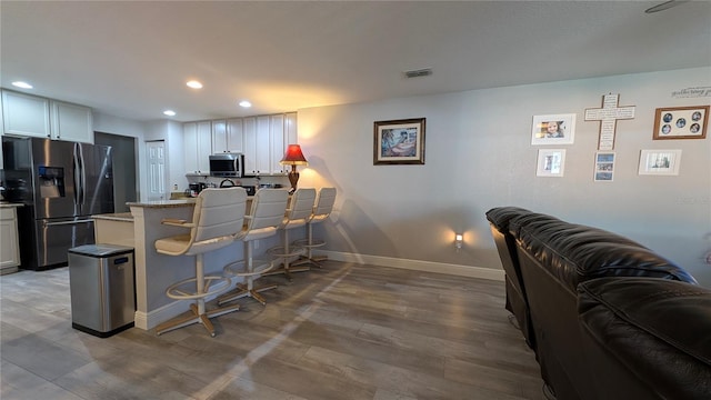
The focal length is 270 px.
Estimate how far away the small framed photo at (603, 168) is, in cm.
296.9
